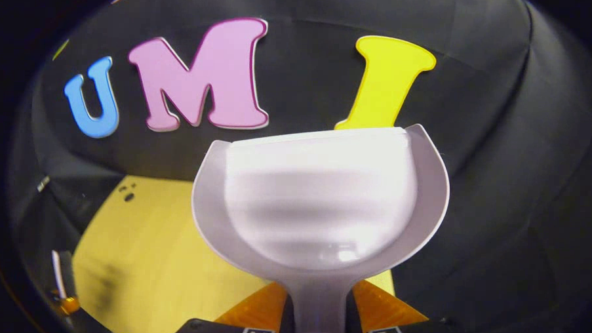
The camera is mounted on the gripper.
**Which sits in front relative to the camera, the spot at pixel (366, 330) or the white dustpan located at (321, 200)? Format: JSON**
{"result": "spot at pixel (366, 330)"}

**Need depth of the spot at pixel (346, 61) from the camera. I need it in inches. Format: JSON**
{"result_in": 12.3}

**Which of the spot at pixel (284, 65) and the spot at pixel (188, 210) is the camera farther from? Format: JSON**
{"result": "spot at pixel (188, 210)"}

